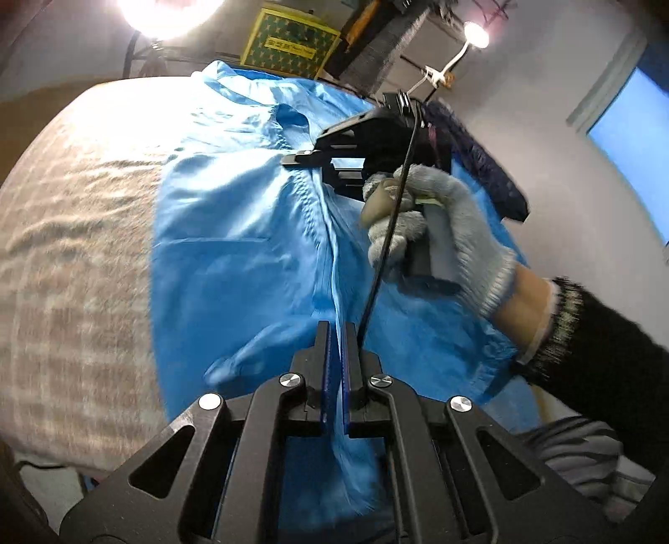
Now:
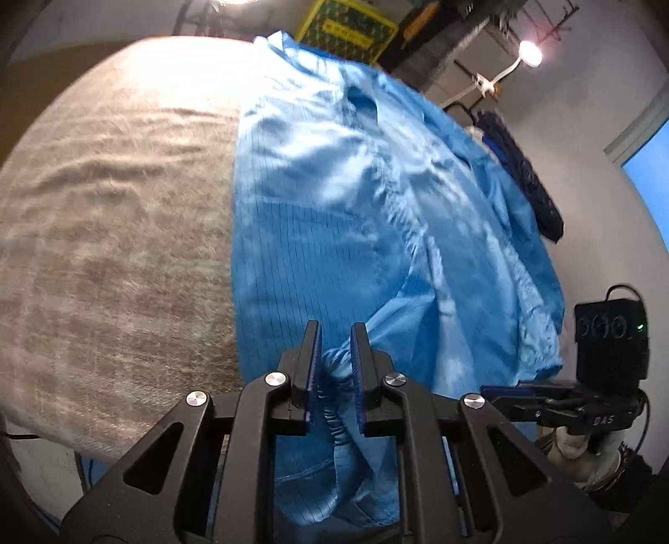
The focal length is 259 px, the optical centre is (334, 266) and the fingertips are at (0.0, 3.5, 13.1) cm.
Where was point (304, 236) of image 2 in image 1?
[211, 268]
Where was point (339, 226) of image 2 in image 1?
[250, 252]
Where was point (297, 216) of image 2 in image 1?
[205, 251]
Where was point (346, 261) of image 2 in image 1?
[256, 285]
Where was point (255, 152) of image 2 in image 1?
[170, 196]
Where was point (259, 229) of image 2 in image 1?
[166, 269]
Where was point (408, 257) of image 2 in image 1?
[318, 272]
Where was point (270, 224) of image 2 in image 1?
[176, 263]
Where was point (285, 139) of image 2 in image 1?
[205, 175]
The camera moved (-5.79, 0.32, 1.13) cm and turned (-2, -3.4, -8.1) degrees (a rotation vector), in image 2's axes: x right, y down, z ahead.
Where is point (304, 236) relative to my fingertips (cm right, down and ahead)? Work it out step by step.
In image 1: (211, 268)
Lens distortion: too large to triangulate
Depth ~ 18.0 cm
Right of the camera = (x - centre x) * depth / focal length = (304 - 334) * 18.0 / 259 = -2.1 cm
Down from the camera = (y - centre y) * depth / focal length = (236 - 266) * 18.0 / 259 = -2.1 cm
From the fingertips = (right, down, depth) - fingertips = (-2.1, -2.1, 18.0) - (0.0, 3.5, 13.1) = (-2.1, -5.6, 4.9) cm
Between the fingers? no
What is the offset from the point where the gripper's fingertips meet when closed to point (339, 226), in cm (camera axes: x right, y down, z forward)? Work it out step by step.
In image 1: (250, 252)
Lens distortion: small
Corrected for the turn = (250, 252) rotated by (2, 3.4, 8.1) degrees = (270, 233)
Shift in x = 270 - 339 = -69 px
Pixels from centre = 270 - 334 = -64 px
Depth = (focal length * move right - pixels from centre * move ahead) / shift = (259 * (-5.79) - (-64) * 1.13) / (-69) = (-1499.61 - (-72.32)) / (-69) = -1427.29 / (-69) = 20.7 cm
Right of the camera = (x - centre x) * depth / focal length = (339 - 334) * 20.7 / 259 = 0.4 cm
Down from the camera = (y - centre y) * depth / focal length = (226 - 266) * 20.7 / 259 = -3.2 cm
From the fingertips = (right, down, depth) - fingertips = (0.4, -3.2, 20.7) - (0.0, 3.5, 13.1) = (0.4, -6.7, 7.6) cm
Between the fingers? no
